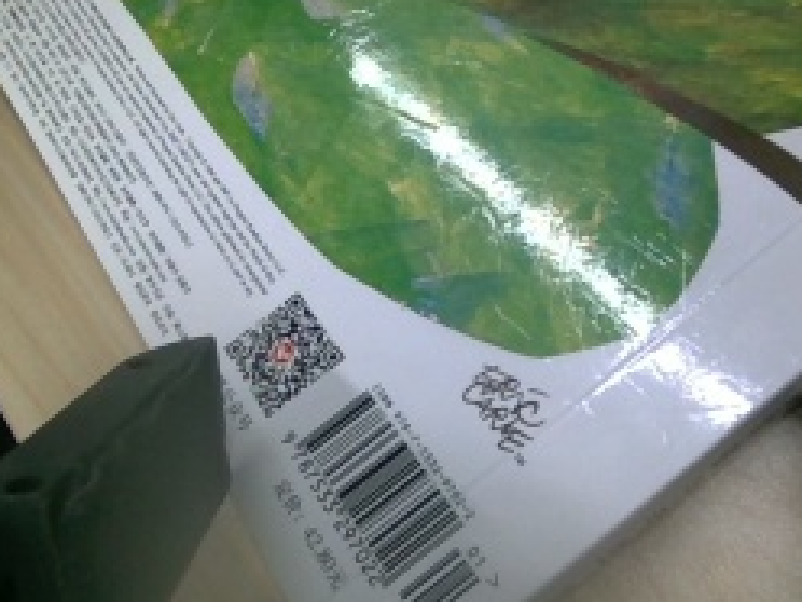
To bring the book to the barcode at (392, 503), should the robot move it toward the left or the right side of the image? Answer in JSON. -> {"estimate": "left"}
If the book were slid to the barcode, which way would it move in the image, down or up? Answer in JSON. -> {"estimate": "down"}
